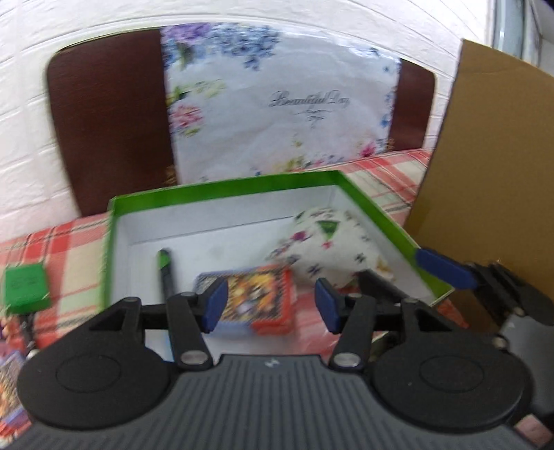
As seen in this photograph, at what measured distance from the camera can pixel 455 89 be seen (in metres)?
0.189

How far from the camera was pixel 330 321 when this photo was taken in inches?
3.89

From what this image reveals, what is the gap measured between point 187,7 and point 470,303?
0.506 m

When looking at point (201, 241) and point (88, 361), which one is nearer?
point (88, 361)

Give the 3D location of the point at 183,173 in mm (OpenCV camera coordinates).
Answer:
(-130, -74, 369)

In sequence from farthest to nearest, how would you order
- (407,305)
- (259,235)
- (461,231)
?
(259,235) > (461,231) > (407,305)

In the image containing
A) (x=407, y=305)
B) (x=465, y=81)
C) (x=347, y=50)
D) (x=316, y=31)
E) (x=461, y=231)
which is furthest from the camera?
(x=347, y=50)

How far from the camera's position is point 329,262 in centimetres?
20.1

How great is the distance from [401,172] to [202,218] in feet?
1.374

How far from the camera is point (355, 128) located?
48.6 cm

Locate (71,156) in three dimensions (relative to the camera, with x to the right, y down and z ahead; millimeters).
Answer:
(-272, -92, 268)

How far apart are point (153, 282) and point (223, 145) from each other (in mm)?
228

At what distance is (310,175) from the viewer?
1.020 ft

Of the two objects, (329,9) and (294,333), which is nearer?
(294,333)

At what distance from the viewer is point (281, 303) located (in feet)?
0.628

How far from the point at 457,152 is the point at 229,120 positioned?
30.3 cm

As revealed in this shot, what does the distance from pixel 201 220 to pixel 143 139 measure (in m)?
0.146

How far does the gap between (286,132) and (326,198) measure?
0.149 meters

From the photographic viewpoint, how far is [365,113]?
47.4 centimetres

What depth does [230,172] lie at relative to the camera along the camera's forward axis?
1.348 feet

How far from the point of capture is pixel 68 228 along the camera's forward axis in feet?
0.969

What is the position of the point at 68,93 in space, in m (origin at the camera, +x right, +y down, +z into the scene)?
(-0.255, -0.165, 0.220)

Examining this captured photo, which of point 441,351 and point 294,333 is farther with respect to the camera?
point 294,333
